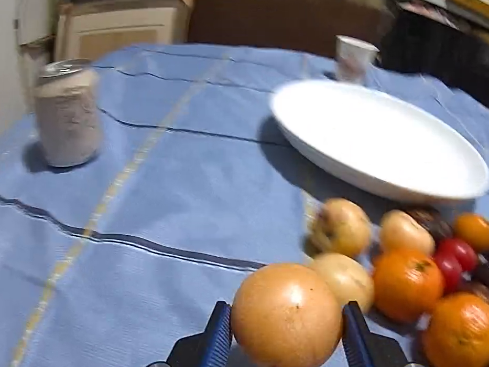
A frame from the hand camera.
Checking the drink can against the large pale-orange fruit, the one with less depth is the large pale-orange fruit.
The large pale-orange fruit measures 4 cm across.
